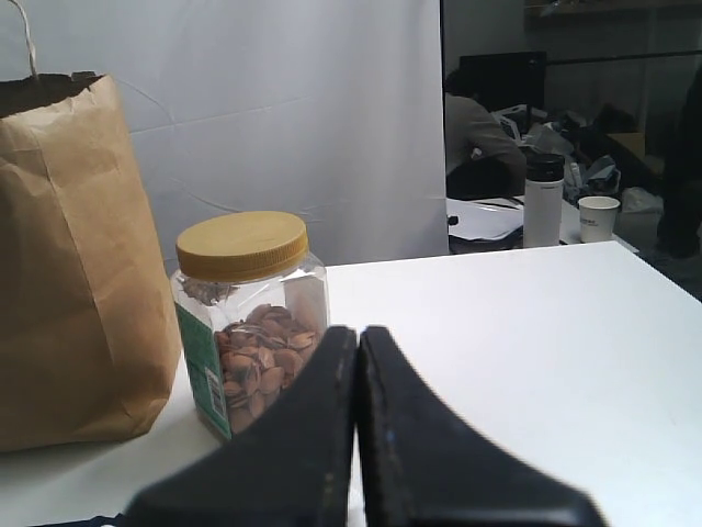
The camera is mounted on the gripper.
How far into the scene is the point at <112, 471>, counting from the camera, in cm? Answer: 41.2cm
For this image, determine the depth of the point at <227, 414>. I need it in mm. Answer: 405mm
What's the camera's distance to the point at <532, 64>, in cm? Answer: 406.1cm
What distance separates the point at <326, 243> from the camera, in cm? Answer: 110.2cm
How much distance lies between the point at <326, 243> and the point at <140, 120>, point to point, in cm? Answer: 41.9cm
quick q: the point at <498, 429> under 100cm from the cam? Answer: yes
